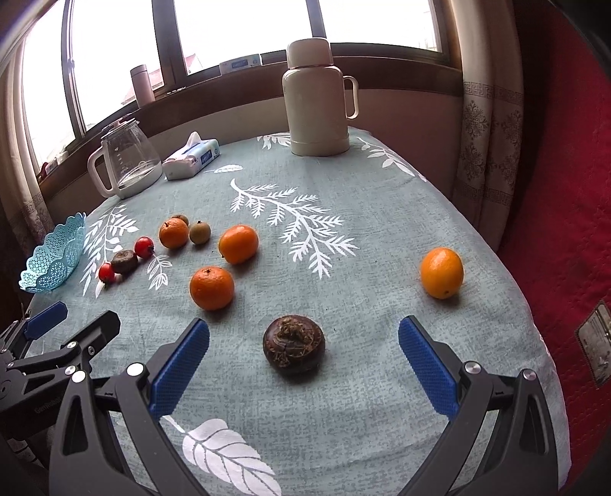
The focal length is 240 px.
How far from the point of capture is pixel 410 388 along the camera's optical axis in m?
0.117

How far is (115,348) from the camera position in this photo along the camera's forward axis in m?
0.160

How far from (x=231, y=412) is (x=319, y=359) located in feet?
0.231

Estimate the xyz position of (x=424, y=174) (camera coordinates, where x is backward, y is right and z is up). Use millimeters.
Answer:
(-808, 477, 305)

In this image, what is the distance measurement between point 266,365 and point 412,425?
0.106 metres

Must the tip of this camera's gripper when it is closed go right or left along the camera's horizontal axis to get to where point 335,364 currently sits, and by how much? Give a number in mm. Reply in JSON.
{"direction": "right", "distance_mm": 20}

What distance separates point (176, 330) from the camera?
17.7 centimetres

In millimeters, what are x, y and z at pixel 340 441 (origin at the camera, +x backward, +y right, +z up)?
(-102, 21, -109)

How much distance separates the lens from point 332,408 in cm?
11.9

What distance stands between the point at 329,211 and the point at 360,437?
238mm

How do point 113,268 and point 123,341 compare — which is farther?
point 113,268

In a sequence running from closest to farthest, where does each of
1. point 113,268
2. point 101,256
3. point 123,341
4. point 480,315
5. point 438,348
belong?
1. point 438,348
2. point 480,315
3. point 123,341
4. point 113,268
5. point 101,256

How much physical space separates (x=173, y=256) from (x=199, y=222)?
0.055 m

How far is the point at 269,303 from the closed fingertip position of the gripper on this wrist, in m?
0.072

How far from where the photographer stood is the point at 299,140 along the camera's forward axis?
43.2cm

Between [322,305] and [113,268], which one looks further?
[113,268]

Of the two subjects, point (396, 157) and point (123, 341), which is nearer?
point (123, 341)

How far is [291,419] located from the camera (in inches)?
4.60

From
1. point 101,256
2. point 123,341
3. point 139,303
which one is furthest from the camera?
point 101,256

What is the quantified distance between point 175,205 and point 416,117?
0.799 m

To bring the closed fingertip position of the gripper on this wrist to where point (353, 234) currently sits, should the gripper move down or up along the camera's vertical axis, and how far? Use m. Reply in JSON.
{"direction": "up", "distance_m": 0.055}

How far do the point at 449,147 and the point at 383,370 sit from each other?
93.7 centimetres

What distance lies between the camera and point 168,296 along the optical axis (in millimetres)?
211

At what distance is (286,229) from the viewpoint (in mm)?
268

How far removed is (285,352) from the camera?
0.136 m

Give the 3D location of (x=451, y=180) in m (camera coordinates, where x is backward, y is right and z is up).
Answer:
(-0.822, 0.630, 0.305)

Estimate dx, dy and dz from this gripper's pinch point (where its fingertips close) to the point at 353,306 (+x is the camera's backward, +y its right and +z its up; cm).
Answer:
(-4.9, 3.8, -0.7)
